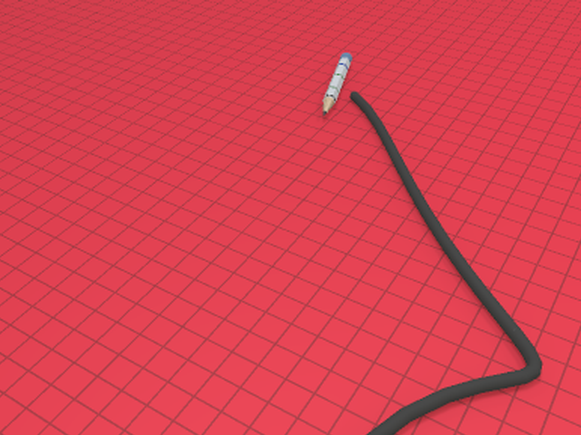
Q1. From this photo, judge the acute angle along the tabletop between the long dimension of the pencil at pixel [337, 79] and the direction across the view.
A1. 76 deg

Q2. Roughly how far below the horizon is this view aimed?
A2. 39 deg

